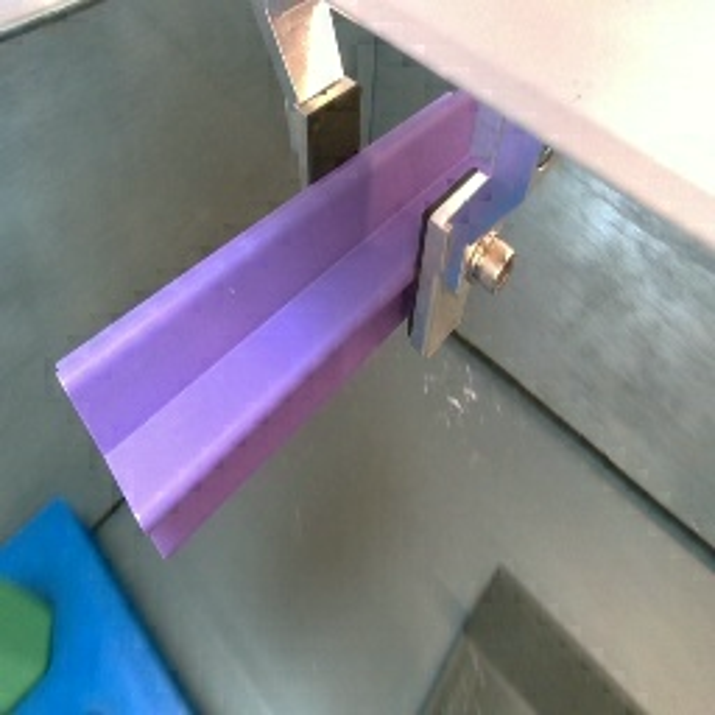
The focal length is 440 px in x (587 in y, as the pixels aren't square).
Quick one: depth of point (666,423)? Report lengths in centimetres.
31 cm, roughly.

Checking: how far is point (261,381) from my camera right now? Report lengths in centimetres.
11 cm from the camera.

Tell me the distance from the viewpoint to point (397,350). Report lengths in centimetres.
The camera is 37 cm from point (397,350).

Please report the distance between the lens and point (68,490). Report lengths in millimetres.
It's roughly 274 mm from the lens.

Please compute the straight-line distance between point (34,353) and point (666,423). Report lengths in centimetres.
Somewhere around 42 cm.

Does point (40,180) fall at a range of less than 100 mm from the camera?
No.

